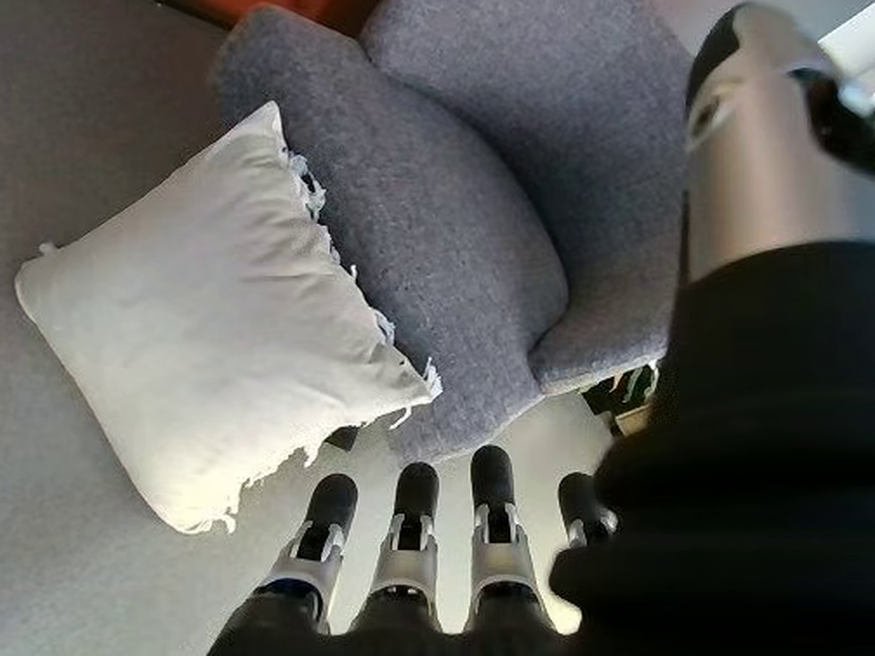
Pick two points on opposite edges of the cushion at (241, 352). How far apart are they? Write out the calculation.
True size ≈ 32.2 cm
Endpoints: (144, 197), (301, 447)
Apparent size = √((301 − 144)² + (447 − 197)²) = 295 px
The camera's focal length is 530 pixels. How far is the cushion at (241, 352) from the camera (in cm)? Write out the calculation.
Depth = focal length × true size / apparent size = 530 × 32.2 / 295 = 57.9 cm
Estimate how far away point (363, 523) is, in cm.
84.8
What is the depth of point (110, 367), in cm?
57.0
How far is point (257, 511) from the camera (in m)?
0.724
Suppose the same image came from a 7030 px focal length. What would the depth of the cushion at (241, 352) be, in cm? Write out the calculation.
Depth = focal length × true size / apparent size = 7030 × 32.2 / 295 = 767.3 cm
